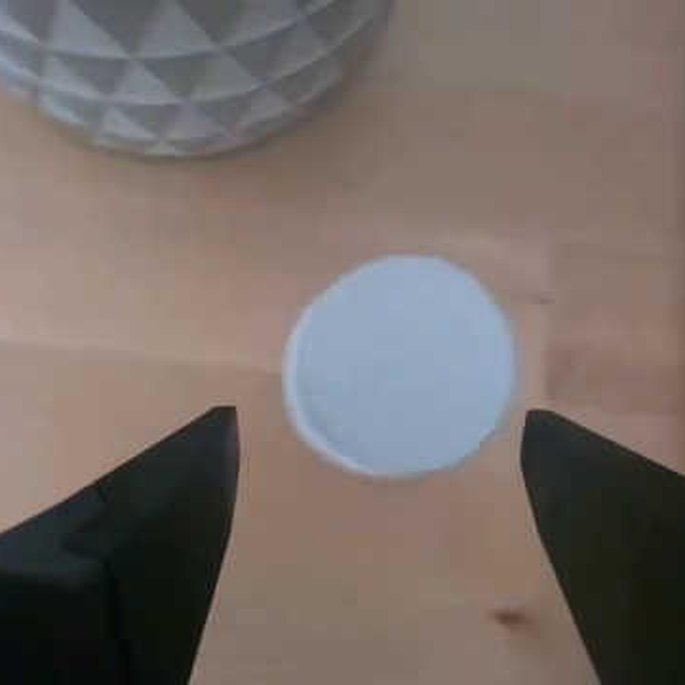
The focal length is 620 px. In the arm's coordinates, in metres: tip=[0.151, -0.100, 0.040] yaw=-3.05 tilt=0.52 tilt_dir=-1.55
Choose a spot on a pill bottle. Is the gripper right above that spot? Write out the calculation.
Pill bottle: at (402, 366)
Going straight down, the gripper lands at: (386, 449)
Error right in the picture: about 0.001 m
Error up in the picture: about 0.013 m
Picture right, in the arm's axes = (cos(yaw), sin(yaw)) = (cos(-3.05), sin(-3.05)) = (-0.996, -0.091)
Picture up, in the arm's axes = (-sin(yaw), cos(yaw)) = (0.091, -0.996)
Move = error right * picture right + error up * picture up = 0.001 * (-0.996, -0.091) + 0.013 * (0.091, -0.996) = (0.000, -0.013) m
Target = tip + move = (0.151, -0.100) + (0.000, -0.013) = (0.151, -0.113) m
Length of the move = sqrt(0.000^2 + (-0.013)^2) = 0.013 m
Lined up (within 0.02 m)? 0.013 < 0.02, so yes
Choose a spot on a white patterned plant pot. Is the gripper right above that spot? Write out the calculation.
White patterned plant pot: at (170, 69)
Going straight down, the gripper lands at: (386, 449)
Error right in the picture: about -0.042 m
Error up in the picture: about 0.077 m
Picture right, in the arm's axes = (cos(yaw), sin(yaw)) = (cos(-3.05), sin(-3.05)) = (-0.996, -0.091)
Picture up, in the arm's axes = (-sin(yaw), cos(yaw)) = (0.091, -0.996)
Move = error right * picture right + error up * picture up = -0.042 * (-0.996, -0.091) + 0.077 * (0.091, -0.996) = (0.049, -0.073) m
Target = tip + move = (0.151, -0.100) + (0.049, -0.073) = (0.200, -0.173) m
Length of the move = sqrt(0.049^2 + (-0.073)^2) = 0.088 m
Lined up (within 0.02 m)? 0.088 >= 0.02, so no
